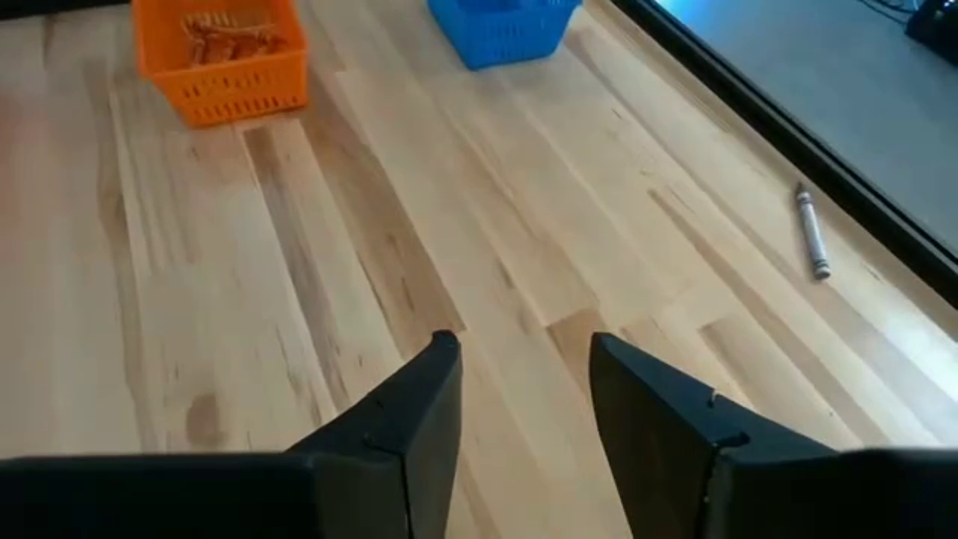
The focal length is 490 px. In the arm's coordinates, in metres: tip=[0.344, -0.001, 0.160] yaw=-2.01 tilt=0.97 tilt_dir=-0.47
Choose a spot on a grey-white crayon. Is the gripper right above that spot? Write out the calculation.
Grey-white crayon: pixel (806, 210)
Where the gripper would land: (495, 495)
Error right in the picture ≈ 0.244 m
Error up in the picture ≈ 0.207 m
Picture right, in the arm's axes = (cos(yaw), sin(yaw)) = (cos(-2.01), sin(-2.01)) = (-0.425, -0.905)
Picture up, in the arm's axes = (-sin(yaw), cos(yaw)) = (0.905, -0.425)
Move = error right * picture right + error up * picture up = 0.244 * (-0.425, -0.905) + 0.207 * (0.905, -0.425) = (0.084, -0.309) m
New position = tip + move = (0.344, -0.001) + (0.084, -0.309) = (0.428, -0.310) m
Distance to move = sqrt(0.084^2 + (-0.309)^2) = 0.320 m
Lined up (within 0.02 m)? 0.320 >= 0.02, so no
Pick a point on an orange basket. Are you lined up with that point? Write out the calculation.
Orange basket: pixel (250, 87)
Where the gripper would land: (495, 495)
Error right in the picture ≈ -0.186 m
Error up in the picture ≈ 0.273 m
Picture right, in the arm's axes = (cos(yaw), sin(yaw)) = (cos(-2.01), sin(-2.01)) = (-0.425, -0.905)
Picture up, in the arm's axes = (-sin(yaw), cos(yaw)) = (0.905, -0.425)
Move = error right * picture right + error up * picture up = -0.186 * (-0.425, -0.905) + 0.273 * (0.905, -0.425) = (0.326, 0.052) m
New position = tip + move = (0.344, -0.001) + (0.326, 0.052) = (0.670, 0.051) m
Distance to move = sqrt(0.326^2 + 0.052^2) = 0.330 m
Lined up (within 0.02 m)? 0.330 >= 0.02, so no
